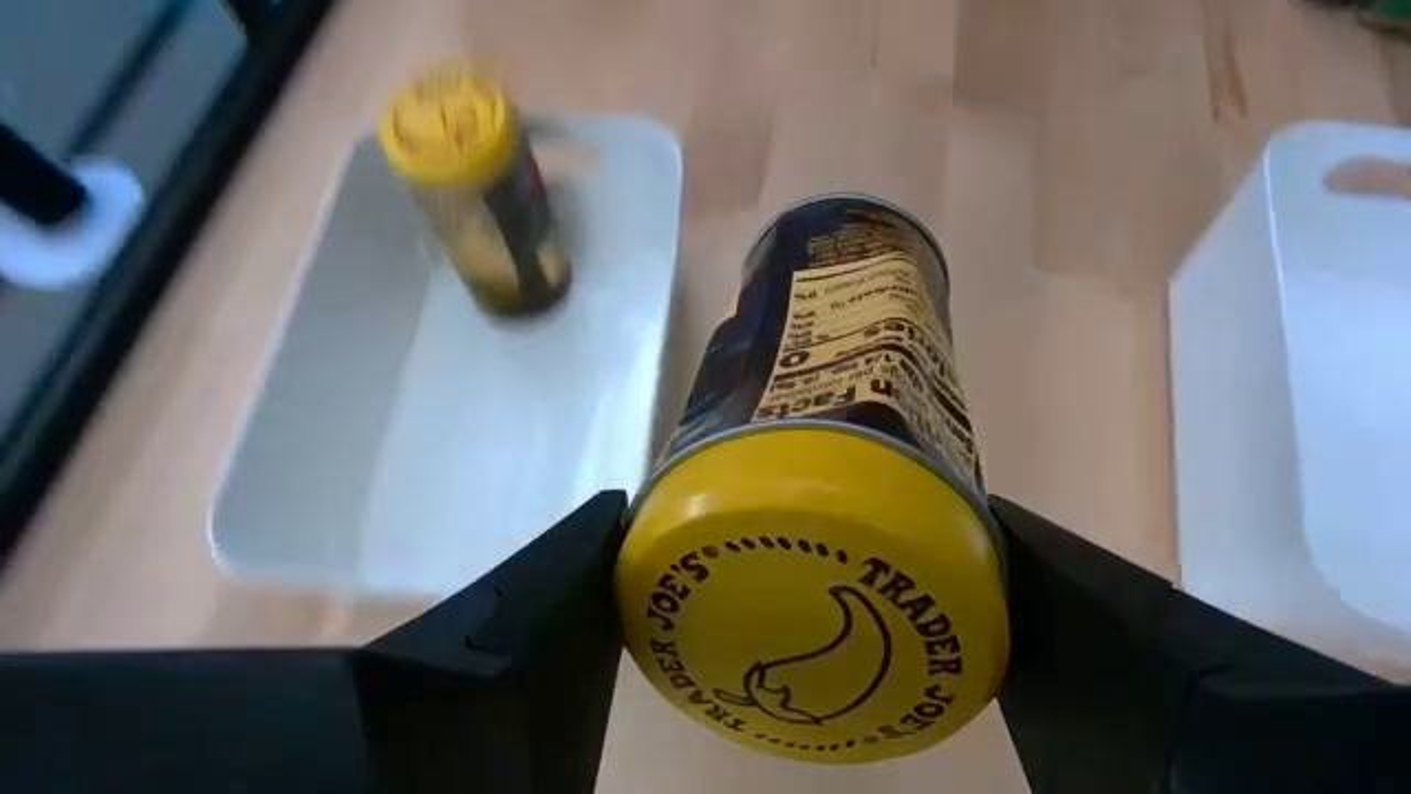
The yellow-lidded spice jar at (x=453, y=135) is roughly 1.8 in across.
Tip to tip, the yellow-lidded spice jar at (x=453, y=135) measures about 4.2 in.
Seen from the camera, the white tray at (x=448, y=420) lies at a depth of 12.7 in.
